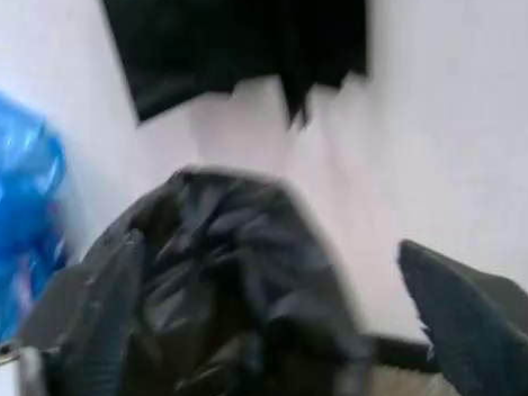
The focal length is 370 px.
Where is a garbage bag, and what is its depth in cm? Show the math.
Position in the image: (194, 37)
Endpoints: (118, 48), (365, 48)
Size in the image = 365 − 118 = 247 px
Actual size ≈ 26.5 cm
Distance from the camera = focal length × actual size ÷ size in the image = 370 × 26.5 ÷ 247 = 39.7 cm
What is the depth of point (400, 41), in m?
0.381
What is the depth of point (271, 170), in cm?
53.0
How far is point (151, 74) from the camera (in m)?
0.429
